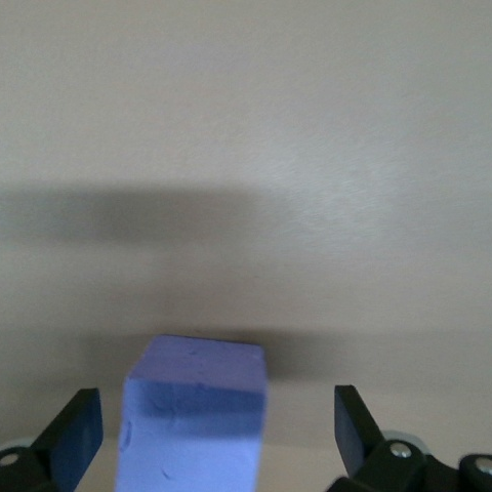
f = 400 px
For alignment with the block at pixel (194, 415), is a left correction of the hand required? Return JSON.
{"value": true}

